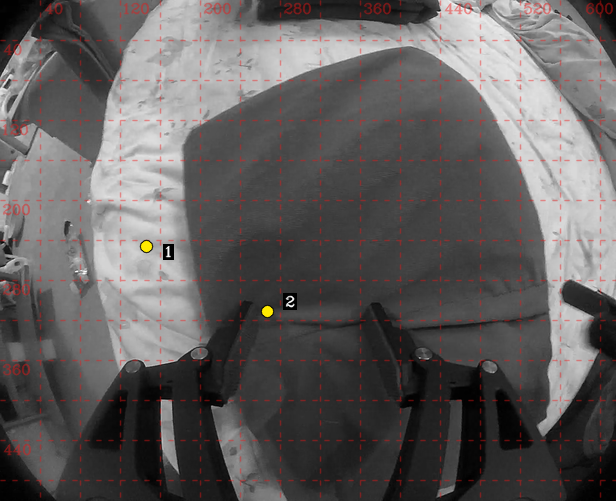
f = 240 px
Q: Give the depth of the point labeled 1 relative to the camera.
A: Around 5.9 inches.
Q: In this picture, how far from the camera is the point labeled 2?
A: That's 4.9 inches.
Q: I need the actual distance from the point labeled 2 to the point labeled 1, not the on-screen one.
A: Best guess: 4.3 inches.
